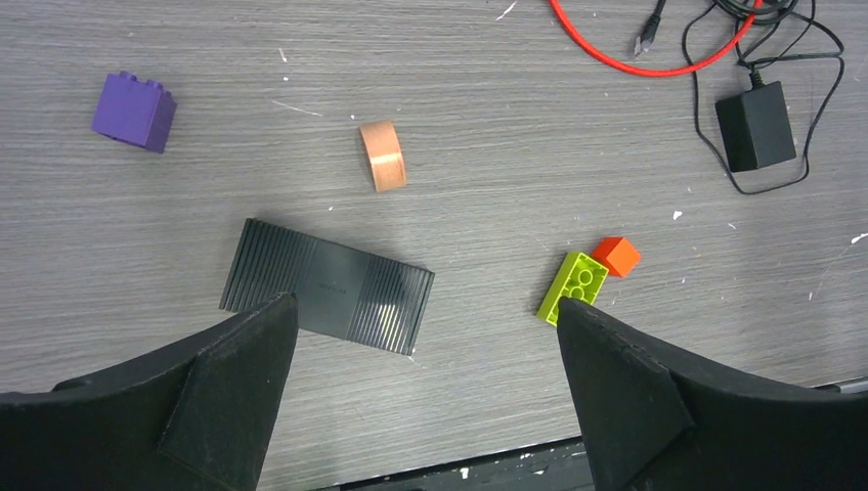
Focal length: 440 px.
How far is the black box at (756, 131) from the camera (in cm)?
39.4
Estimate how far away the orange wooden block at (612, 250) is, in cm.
36.5
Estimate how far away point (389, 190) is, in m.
0.349
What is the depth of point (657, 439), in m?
0.082
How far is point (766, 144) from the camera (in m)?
0.396
